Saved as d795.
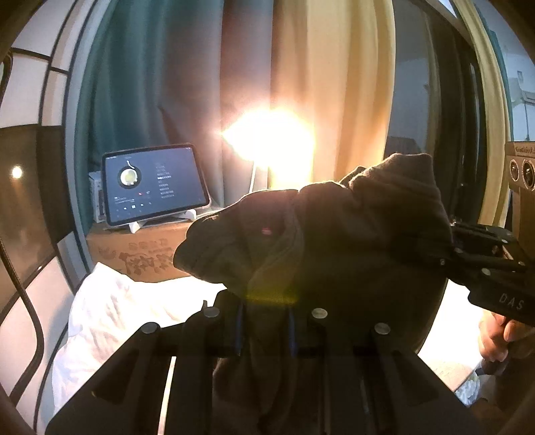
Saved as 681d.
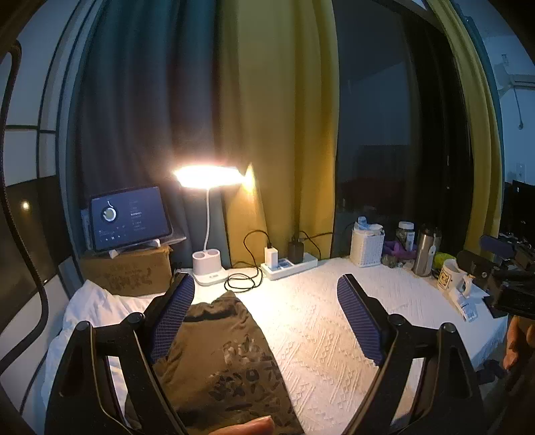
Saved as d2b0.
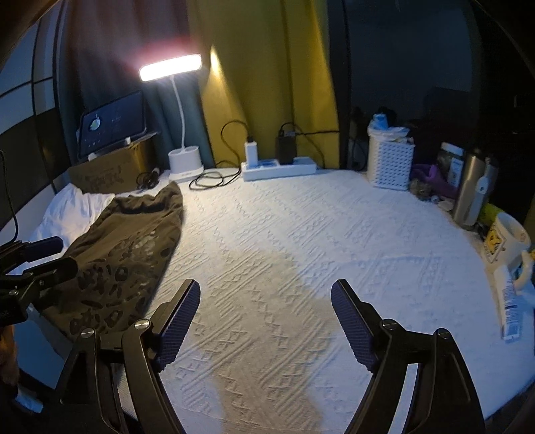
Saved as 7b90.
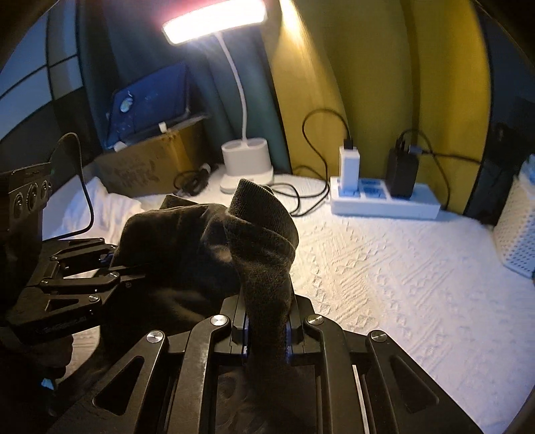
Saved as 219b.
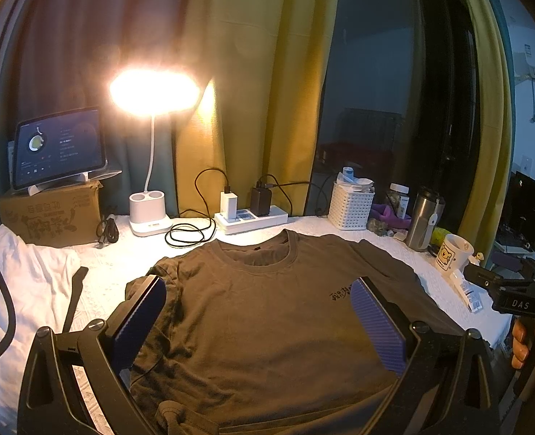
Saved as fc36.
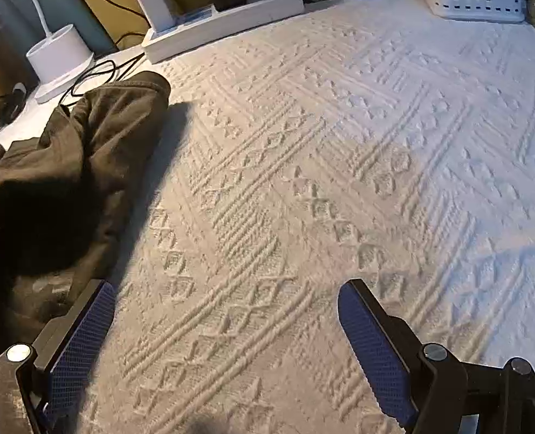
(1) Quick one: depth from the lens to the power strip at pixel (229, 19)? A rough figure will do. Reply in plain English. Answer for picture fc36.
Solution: About 30 cm from the camera.
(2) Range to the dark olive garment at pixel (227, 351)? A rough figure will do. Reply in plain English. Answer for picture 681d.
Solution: Its depth is about 31 cm.
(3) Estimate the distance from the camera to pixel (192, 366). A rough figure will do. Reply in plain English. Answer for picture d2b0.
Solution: That's 16 cm.
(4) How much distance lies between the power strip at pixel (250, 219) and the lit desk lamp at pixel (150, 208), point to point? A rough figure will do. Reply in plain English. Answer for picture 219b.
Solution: I'd say 24 cm.
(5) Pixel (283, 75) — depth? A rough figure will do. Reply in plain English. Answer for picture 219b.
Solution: That's 45 cm.
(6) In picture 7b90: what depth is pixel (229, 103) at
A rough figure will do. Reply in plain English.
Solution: Close to 33 cm.
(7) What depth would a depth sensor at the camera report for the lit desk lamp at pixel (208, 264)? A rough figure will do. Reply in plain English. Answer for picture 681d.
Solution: The lit desk lamp at pixel (208, 264) sits about 59 cm away.
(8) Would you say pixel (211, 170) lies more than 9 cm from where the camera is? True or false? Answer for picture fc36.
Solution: True
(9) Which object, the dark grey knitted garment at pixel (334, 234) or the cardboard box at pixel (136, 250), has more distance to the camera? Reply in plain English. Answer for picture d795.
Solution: My answer is the cardboard box.
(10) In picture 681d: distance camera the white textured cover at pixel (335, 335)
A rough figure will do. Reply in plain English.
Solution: It's 37 cm away.
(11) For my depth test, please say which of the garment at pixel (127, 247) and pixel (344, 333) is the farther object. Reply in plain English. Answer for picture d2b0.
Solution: That would be the garment at pixel (127, 247).
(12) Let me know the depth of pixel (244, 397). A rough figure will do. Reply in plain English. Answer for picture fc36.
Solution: The camera is 11 cm from pixel (244, 397).
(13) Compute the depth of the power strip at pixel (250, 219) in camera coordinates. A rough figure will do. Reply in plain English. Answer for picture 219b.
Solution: 53 cm, roughly.
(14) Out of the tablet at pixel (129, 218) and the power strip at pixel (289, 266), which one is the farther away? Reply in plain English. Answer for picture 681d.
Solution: The power strip.
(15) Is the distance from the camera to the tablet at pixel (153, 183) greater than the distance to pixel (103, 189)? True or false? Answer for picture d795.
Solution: True
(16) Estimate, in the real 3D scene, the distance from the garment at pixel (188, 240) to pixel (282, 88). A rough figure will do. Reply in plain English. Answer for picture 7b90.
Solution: About 28 cm.
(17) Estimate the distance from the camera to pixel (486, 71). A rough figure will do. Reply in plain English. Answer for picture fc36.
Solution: 18 cm.
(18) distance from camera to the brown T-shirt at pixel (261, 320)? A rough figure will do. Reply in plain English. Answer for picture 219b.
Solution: Depth: 28 cm.
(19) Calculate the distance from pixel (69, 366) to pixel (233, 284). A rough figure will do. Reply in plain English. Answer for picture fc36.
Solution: I'd say 8 cm.
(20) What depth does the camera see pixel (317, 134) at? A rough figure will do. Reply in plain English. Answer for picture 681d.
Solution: About 55 cm from the camera.
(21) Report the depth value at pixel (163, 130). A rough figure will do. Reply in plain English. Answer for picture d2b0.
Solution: Close to 49 cm.
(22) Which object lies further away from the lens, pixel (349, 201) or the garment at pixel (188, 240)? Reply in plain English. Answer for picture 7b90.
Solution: Pixel (349, 201) is the more distant one.
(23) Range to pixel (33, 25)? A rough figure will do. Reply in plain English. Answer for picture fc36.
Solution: Approximately 35 cm.
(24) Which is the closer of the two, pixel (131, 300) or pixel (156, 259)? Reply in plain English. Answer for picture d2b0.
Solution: Pretty sure it's pixel (131, 300).
